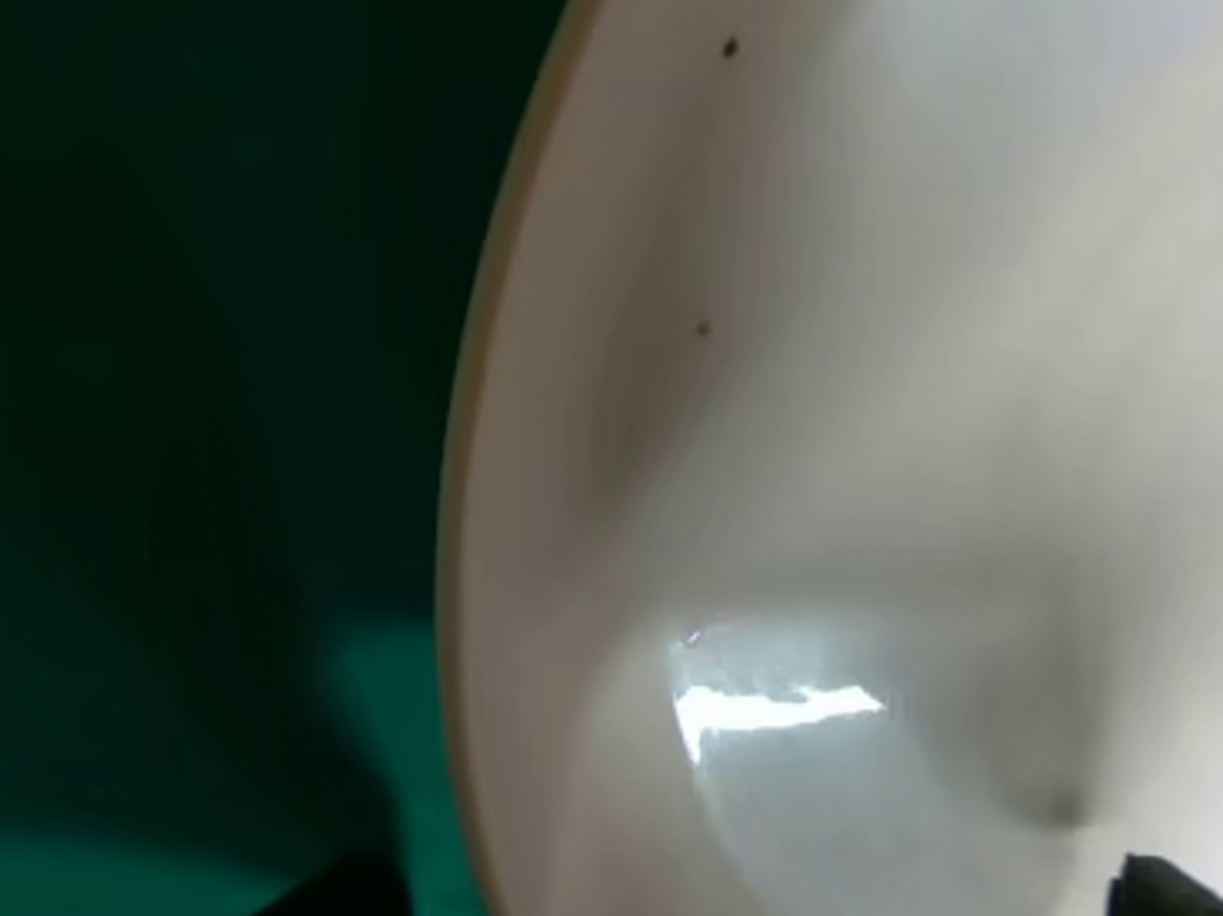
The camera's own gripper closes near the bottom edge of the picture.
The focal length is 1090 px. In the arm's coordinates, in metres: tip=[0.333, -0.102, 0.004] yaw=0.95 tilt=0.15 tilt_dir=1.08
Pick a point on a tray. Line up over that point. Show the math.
Tray: at (1088, 421)
Where the gripper would land: (746, 905)
Offset right in the picture ≈ 0.029 m
Offset up in the picture ≈ 0.042 m
Picture right, in the arm's axes = (cos(yaw), sin(yaw)) = (cos(0.95), sin(0.95)) = (0.582, 0.813)
Picture up, in the arm's axes = (-sin(yaw), cos(yaw)) = (-0.813, 0.582)
Move = offset right * picture right + offset up * picture up = 0.029 * (0.582, 0.813) + 0.042 * (-0.813, 0.582) = (-0.017, 0.048) m
New position = tip + move = (0.333, -0.102) + (-0.017, 0.048) = (0.316, -0.054) m
Length of the move = sqrt((-0.017)^2 + 0.048^2) = 0.051 m
Lined up before moving (within 0.02 m)? 0.051 >= 0.02, so no
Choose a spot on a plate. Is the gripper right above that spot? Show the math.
Plate: at (1191, 354)
Where the gripper would land: (746, 905)
Offset right in the picture ≈ 0.037 m
Offset up in the picture ≈ 0.046 m
Picture right, in the arm's axes = (cos(yaw), sin(yaw)) = (cos(0.95), sin(0.95)) = (0.582, 0.813)
Picture up, in the arm's axes = (-sin(yaw), cos(yaw)) = (-0.813, 0.582)
Move = offset right * picture right + offset up * picture up = 0.037 * (0.582, 0.813) + 0.046 * (-0.813, 0.582) = (-0.016, 0.057) m
New position = tip + move = (0.333, -0.102) + (-0.016, 0.057) = (0.317, -0.045) m
Length of the move = sqrt((-0.016)^2 + 0.057^2) = 0.059 m
Lined up (within 0.02 m)? 0.059 >= 0.02, so no
